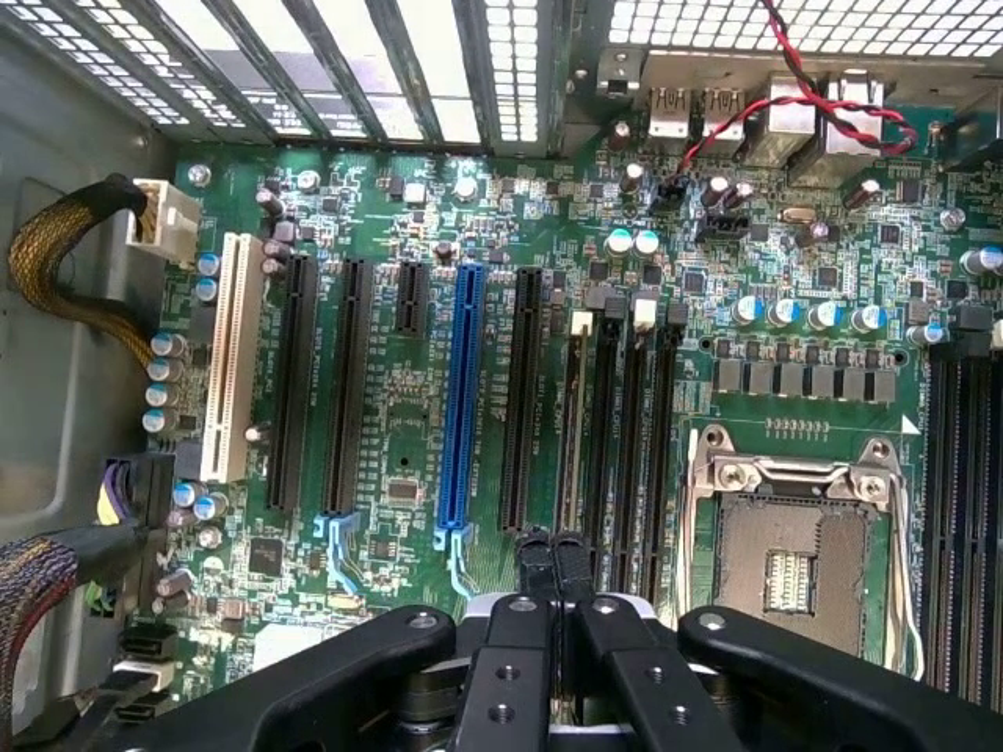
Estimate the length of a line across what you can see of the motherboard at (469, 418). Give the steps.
Physical span: about 27.1 cm
Endpoints: (144, 423), (928, 411)
Apparent span = sqrt((928 - 144)^2 + (423 - 411)^2) = 784 px
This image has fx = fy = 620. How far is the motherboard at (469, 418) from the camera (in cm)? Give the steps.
Distance from the camera = focal length * physical span / apparent span = 620 * 27.1 / 784 = 21.4 cm
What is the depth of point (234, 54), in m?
0.170
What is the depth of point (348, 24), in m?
0.154
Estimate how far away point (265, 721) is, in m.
0.075
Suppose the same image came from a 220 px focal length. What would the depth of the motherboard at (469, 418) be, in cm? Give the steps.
Distance from the camera = focal length * physical span / apparent span = 220 * 27.1 / 784 = 7.6 cm
